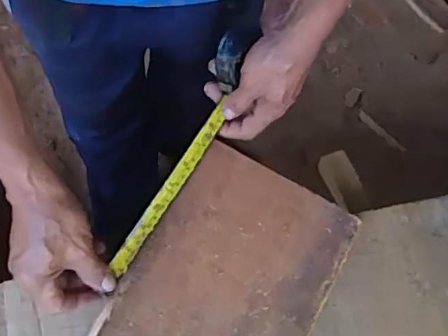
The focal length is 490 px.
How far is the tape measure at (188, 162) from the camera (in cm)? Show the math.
Opposite edges: (239, 43), (120, 278)
Real size ~ 26.4 cm
Apparent size = sqrt((239 - 120)**2 + (278 - 43)**2) = 263 px
Distance = focal length * real size / apparent size = 490 * 26.4 / 263 = 49.2 cm
